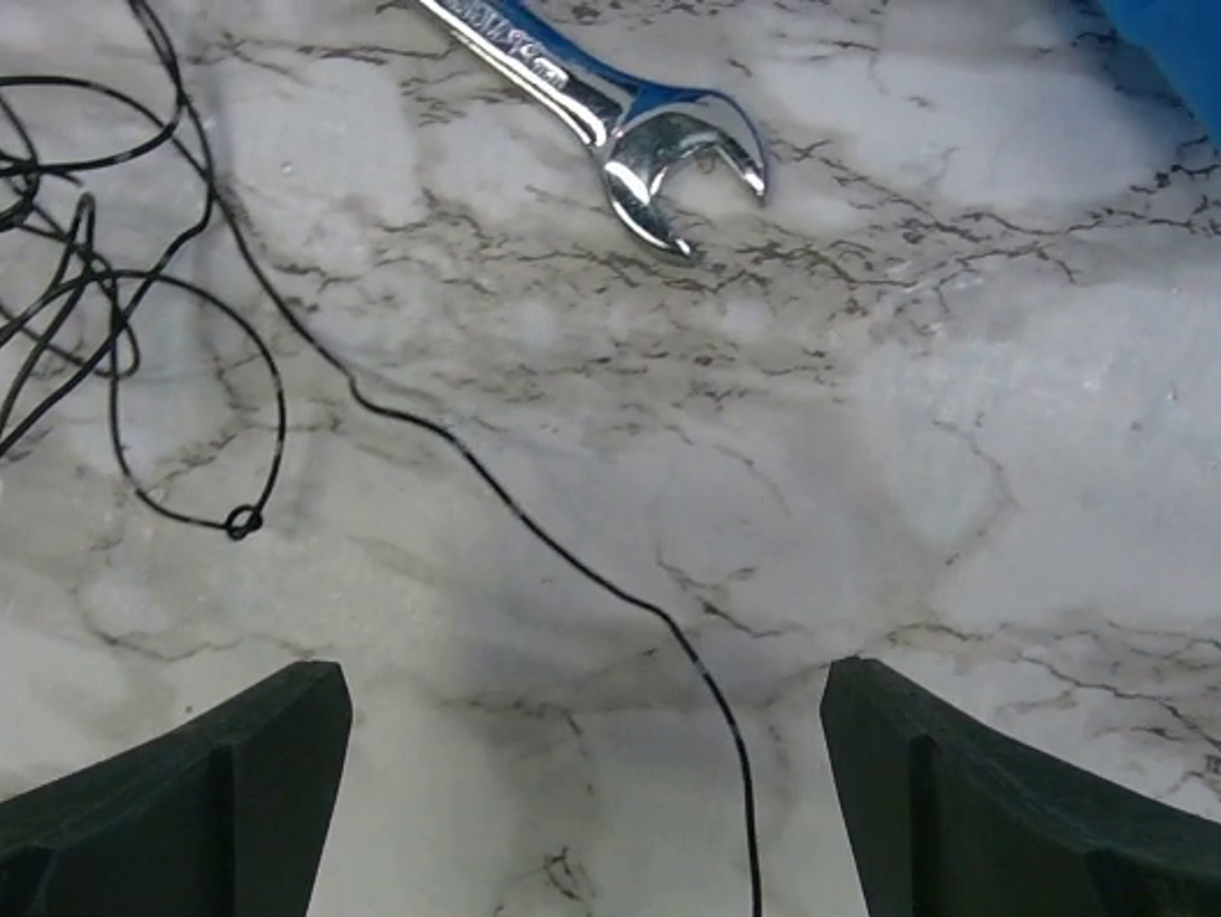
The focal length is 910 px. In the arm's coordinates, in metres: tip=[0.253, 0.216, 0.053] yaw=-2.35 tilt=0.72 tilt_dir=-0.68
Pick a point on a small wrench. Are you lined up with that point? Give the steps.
Small wrench: at (639, 126)
Going straight down, the gripper lands at: (609, 626)
Error right in the picture ~ 0.007 m
Error up in the picture ~ 0.095 m
Picture right, in the arm's axes = (cos(yaw), sin(yaw)) = (cos(-2.35), sin(-2.35)) = (-0.703, -0.711)
Picture up, in the arm's axes = (-sin(yaw), cos(yaw)) = (0.711, -0.703)
Move = error right * picture right + error up * picture up = 0.007 * (-0.703, -0.711) + 0.095 * (0.711, -0.703) = (0.063, -0.072) m
Goal = tip + move = (0.253, 0.216) + (0.063, -0.072) = (0.316, 0.144) m
Length of the move = sqrt(0.063**2 + (-0.072)**2) = 0.096 m
Lined up (within 0.02 m)? 0.096 >= 0.02, so no
